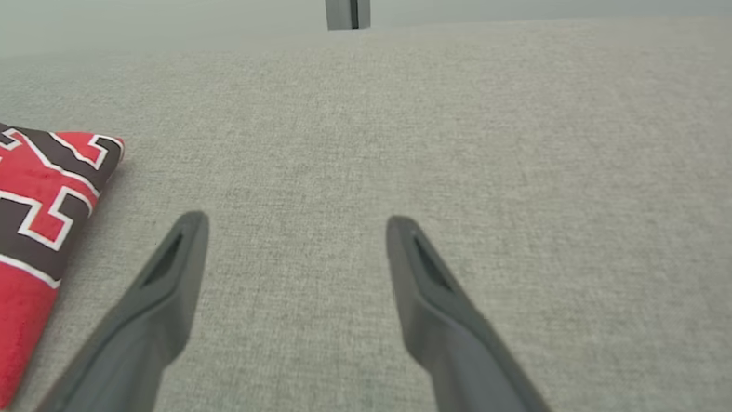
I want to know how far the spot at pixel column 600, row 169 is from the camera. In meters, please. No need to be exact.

Close to 0.22 m.

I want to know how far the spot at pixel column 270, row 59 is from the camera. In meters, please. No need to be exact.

Close to 0.34 m.

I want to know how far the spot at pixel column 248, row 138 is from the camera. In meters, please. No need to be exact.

Close to 0.25 m.

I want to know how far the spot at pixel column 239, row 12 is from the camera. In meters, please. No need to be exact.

Close to 0.67 m.

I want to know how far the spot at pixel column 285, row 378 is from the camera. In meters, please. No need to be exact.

Close to 0.15 m.

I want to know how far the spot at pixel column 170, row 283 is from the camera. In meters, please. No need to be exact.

Close to 0.08 m.

